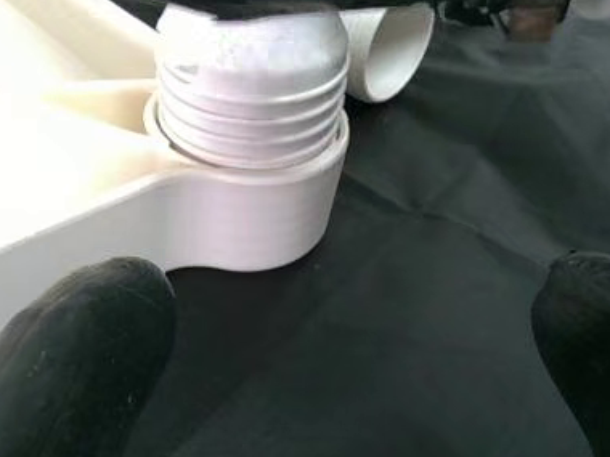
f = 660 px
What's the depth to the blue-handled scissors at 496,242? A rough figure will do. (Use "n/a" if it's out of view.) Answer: n/a
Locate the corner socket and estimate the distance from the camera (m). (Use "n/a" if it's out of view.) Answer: 248,193, 0.16 metres
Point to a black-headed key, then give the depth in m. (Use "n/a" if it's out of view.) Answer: n/a
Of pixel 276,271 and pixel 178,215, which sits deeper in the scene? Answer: Pixel 276,271
